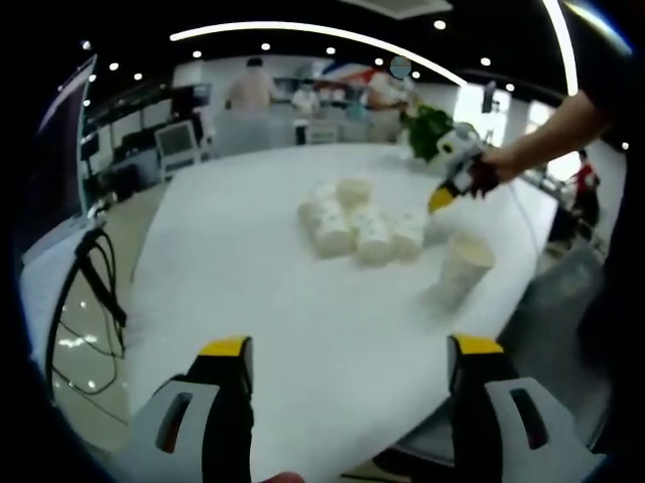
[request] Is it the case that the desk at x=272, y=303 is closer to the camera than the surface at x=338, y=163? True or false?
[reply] True
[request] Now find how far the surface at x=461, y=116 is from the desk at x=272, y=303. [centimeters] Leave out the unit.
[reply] 597.1
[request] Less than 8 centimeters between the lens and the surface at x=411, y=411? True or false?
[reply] False
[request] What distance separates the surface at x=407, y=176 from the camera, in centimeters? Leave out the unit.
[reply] 76.3
